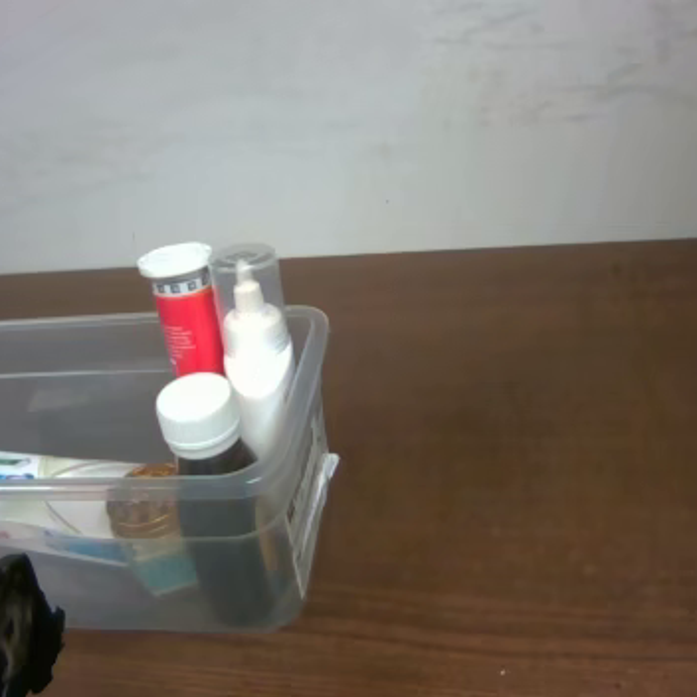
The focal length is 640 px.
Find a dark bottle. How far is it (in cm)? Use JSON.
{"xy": [228, 547], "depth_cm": 26.2}
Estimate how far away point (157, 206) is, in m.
0.651
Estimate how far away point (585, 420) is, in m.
0.379
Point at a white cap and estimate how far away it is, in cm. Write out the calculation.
Position in the image: (199, 414)
Endpoints: (188, 375), (208, 456)
Size in pixels = √((208 − 188)² + (456 − 375)²) = 83 px
Actual size ≈ 3.8 cm
Distance from the camera = focal length × actual size / size in pixels = 640 × 3.8 / 83 = 29.3 cm
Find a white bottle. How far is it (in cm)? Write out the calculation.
Position in the image: (256, 339)
Endpoints: (224, 360), (292, 360)
Size in pixels = 292 − 224 = 68 px
Actual size ≈ 3.1 cm
Distance from the camera = focal length × actual size / size in pixels = 640 × 3.1 / 68 = 29.2 cm
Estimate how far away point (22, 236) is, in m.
0.693
